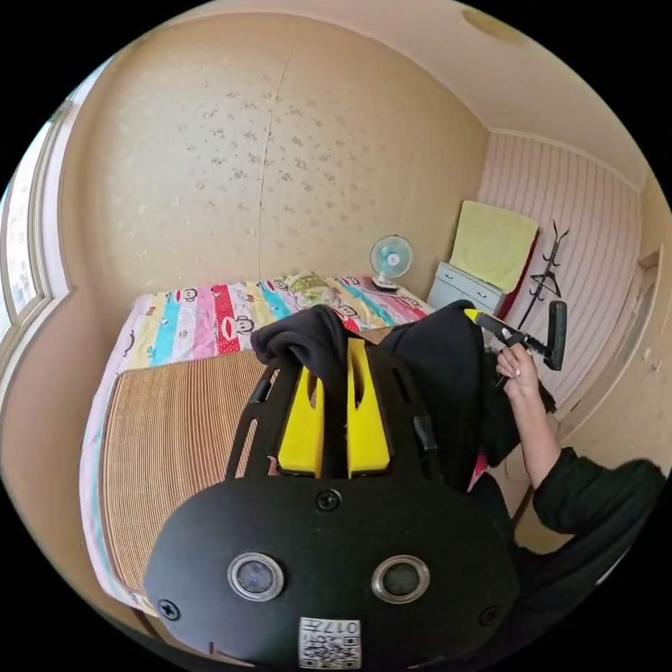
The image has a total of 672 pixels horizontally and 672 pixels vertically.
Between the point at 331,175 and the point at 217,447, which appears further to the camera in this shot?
the point at 331,175

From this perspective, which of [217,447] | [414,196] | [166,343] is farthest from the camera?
[414,196]

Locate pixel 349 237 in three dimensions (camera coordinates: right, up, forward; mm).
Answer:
(133, 985, 1888)

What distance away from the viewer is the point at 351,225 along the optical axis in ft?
6.00

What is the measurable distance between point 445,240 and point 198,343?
310.4 cm

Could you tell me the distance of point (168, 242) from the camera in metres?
1.18

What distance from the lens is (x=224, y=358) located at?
931 mm

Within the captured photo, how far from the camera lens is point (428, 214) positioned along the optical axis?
2130mm

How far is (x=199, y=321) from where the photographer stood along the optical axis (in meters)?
1.13

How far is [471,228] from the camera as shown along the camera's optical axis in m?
2.21

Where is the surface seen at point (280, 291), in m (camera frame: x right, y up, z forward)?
(-0.457, 0.369, 1.626)

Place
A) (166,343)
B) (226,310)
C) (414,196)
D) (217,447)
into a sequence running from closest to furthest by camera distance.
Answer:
1. (217,447)
2. (166,343)
3. (226,310)
4. (414,196)

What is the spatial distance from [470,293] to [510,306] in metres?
0.72

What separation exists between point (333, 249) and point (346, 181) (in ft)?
2.21

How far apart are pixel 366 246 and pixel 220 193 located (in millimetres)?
1480

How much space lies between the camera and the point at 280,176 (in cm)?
132.4

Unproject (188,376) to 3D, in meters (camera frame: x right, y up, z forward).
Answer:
(-0.687, -0.181, 0.791)

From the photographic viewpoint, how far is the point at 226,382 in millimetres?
813

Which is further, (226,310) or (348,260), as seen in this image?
(348,260)

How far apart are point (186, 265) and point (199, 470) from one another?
1.55 metres

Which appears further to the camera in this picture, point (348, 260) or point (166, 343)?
point (348, 260)

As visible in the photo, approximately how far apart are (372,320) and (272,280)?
961 millimetres

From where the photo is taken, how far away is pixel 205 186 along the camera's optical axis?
1113 mm
